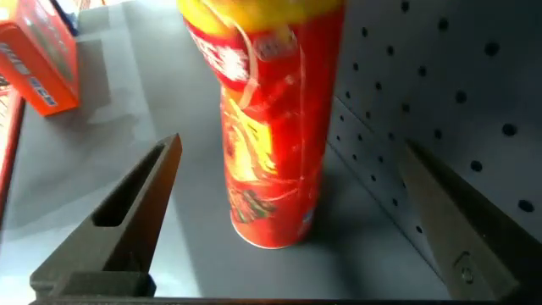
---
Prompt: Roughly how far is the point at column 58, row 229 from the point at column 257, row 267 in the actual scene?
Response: 17.4 centimeters

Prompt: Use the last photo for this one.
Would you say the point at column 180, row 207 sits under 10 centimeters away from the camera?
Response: no

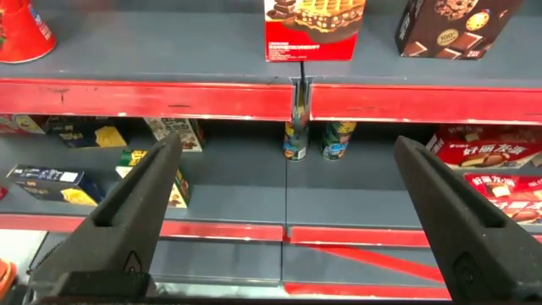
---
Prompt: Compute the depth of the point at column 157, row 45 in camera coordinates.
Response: 34.2 centimeters

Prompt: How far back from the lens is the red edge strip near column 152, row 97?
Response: 31.1 centimeters

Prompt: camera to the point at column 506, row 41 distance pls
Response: 34.5 centimeters

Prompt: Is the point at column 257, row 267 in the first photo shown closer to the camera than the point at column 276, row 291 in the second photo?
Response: yes

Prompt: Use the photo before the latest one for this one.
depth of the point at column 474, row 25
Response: 11.1 centimeters

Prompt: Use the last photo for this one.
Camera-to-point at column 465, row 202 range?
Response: 8.9 centimeters

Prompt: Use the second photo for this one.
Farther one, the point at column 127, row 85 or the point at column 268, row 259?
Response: the point at column 268, row 259

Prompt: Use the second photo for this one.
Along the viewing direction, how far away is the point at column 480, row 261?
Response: 7.4 centimeters

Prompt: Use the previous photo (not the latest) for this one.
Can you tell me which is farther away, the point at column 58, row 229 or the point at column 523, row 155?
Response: the point at column 58, row 229

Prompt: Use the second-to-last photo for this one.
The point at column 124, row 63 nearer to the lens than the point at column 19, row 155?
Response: no

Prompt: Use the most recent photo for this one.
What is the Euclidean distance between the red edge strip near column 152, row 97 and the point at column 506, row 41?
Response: 43.4 centimeters

